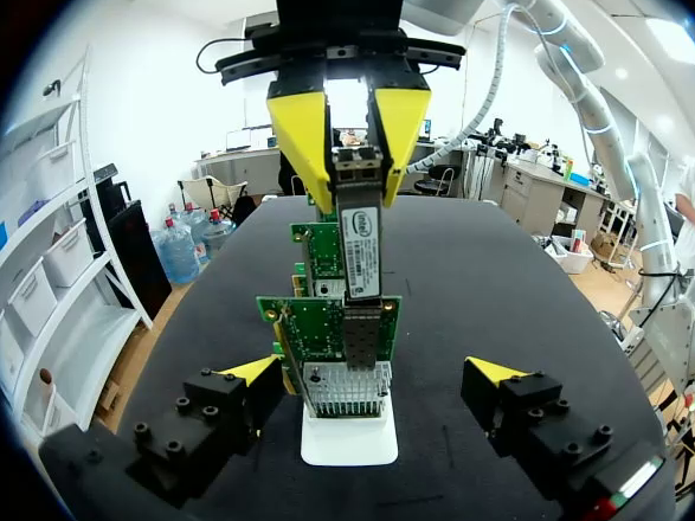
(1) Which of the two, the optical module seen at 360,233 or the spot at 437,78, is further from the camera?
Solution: the spot at 437,78
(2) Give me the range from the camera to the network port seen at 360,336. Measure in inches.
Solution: 4.0 inches
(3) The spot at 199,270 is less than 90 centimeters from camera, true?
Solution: nope
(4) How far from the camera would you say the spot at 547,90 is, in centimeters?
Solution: 185.4 centimeters
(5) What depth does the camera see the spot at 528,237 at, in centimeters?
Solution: 47.9 centimeters
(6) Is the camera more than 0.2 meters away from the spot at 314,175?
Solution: nope
